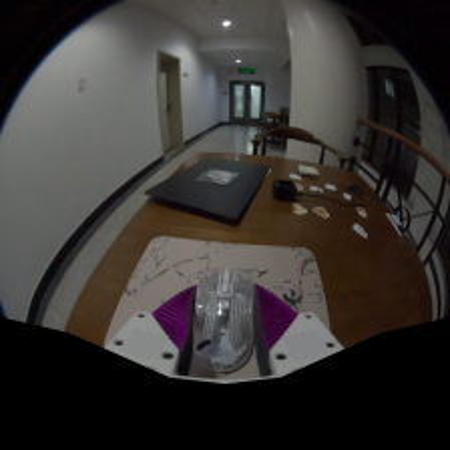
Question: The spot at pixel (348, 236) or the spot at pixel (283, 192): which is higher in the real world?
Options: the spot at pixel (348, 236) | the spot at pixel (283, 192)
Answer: the spot at pixel (283, 192)

